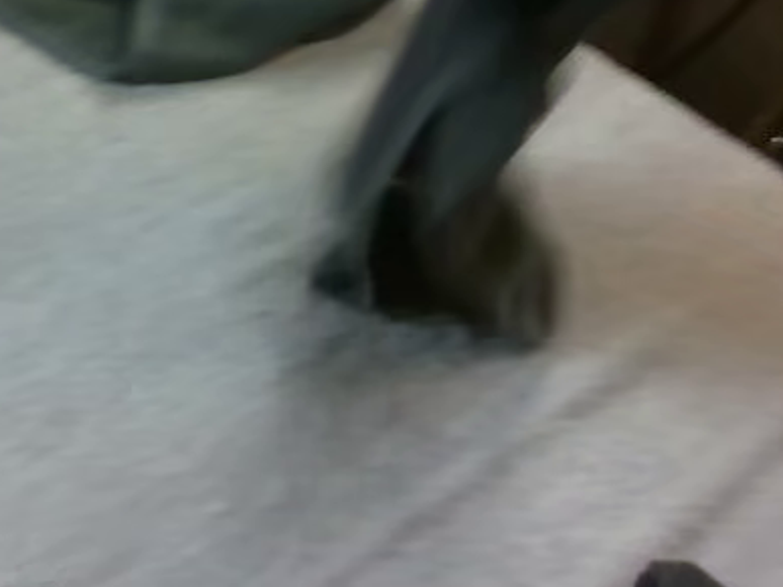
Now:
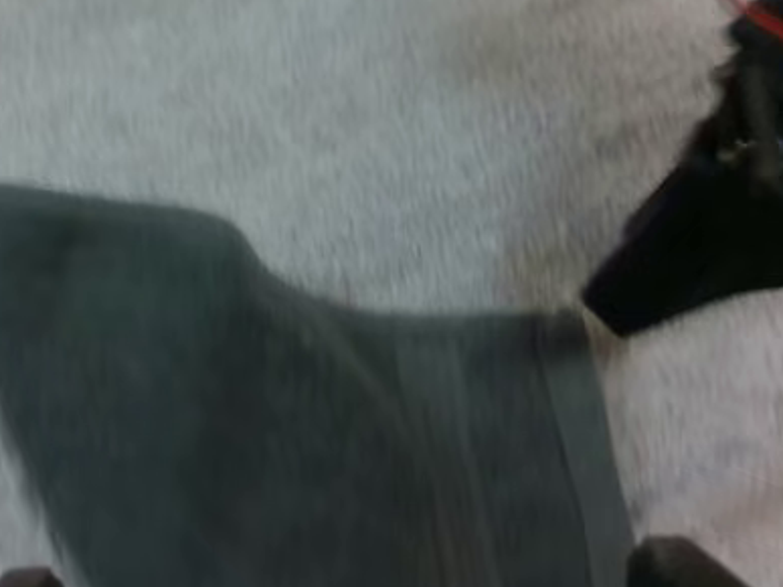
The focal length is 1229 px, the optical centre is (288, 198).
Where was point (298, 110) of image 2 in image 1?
[15, 420]
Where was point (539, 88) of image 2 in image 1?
[241, 357]
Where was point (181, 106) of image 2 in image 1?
out of view
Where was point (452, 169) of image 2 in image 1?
[170, 446]
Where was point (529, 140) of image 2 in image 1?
[239, 406]
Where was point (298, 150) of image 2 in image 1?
[19, 459]
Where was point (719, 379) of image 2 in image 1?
out of view
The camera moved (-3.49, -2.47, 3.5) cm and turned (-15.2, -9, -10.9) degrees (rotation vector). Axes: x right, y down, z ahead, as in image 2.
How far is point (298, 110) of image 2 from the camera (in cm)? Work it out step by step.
Match in image 1: (15, 420)
Lens distortion: small
Corrected for the turn = (15, 420) rotated by (15.2, 9, 10.9) degrees = (208, 56)
Parallax in x = 208 - 298 = -90 px
Pixels from centre = 208 - 288 = -80 px
Depth = (focal length × move right - pixels from centre × move ahead) / parallax = (1229 × (-3.49) - (-80) × 3.5) / (-90) = (-4289.21 - (-280)) / (-90) = -4009.21 / (-90) = 44.5 cm
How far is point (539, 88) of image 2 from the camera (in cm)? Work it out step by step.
Match in image 1: (241, 357)
Lens distortion: small
Corrected for the turn = (241, 357) rotated by (15.2, 9, 10.9) degrees = (437, 37)
Parallax in x = 437 - 539 = -102 px
Pixels from centre = 437 - 288 = 149 px
Depth = (focal length × move right - pixels from centre × move ahead) / parallax = (1229 × (-3.49) - 149 × 3.5) / (-102) = (-4289.21 - 521.5) / (-102) = -4810.71 / (-102) = 47.2 cm
